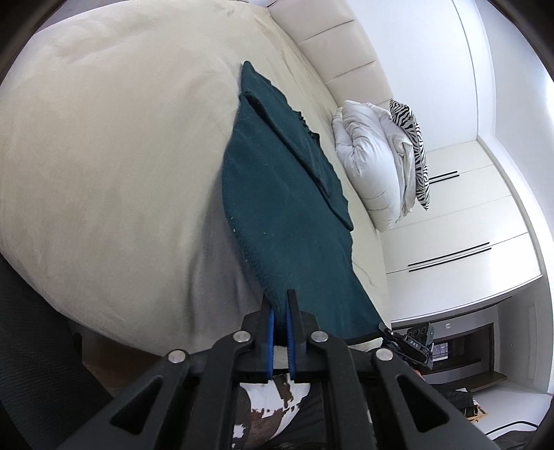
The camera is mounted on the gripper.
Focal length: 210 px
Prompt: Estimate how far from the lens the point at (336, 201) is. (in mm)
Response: 546

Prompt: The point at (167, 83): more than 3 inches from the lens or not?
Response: Yes.

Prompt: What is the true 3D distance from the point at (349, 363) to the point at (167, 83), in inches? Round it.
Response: 10

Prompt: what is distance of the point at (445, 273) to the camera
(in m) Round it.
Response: 1.67

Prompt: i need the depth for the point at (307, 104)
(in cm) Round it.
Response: 66

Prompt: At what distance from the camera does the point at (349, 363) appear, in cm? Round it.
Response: 6

